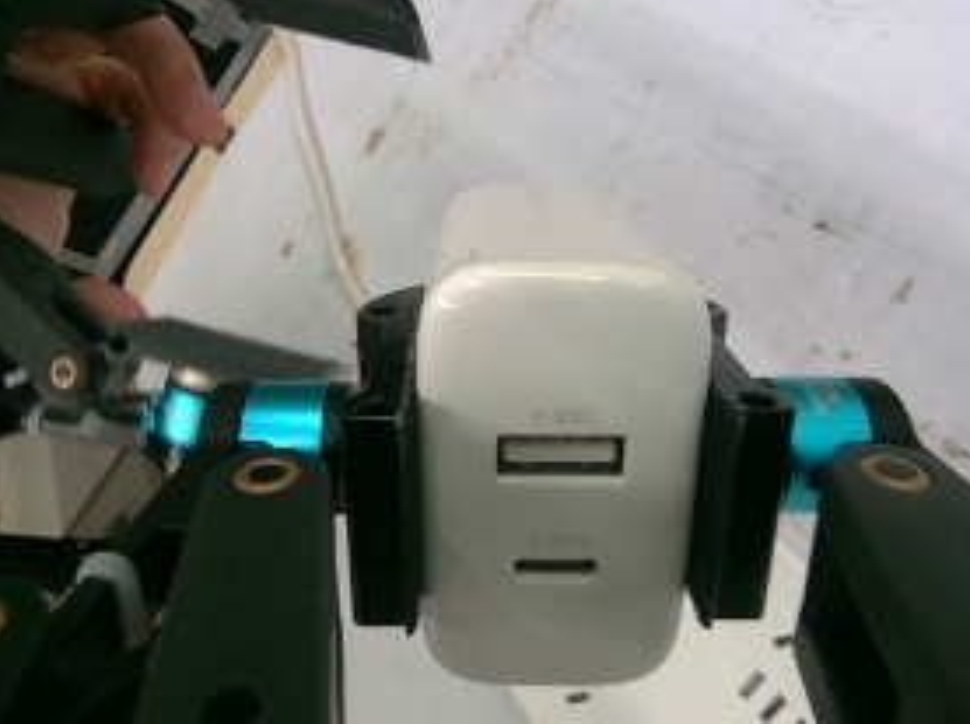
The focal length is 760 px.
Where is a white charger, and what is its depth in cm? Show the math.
Position in the image: (565, 337)
Endpoints: (421, 435), (698, 435)
Size in the image = 698 - 421 = 277 px
Physical size ≈ 3.0 cm
Depth = focal length · physical size / size in the image = 760 · 3.0 / 277 = 8.2 cm
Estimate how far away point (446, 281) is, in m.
0.08
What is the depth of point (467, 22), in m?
0.38
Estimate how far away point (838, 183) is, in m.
0.23
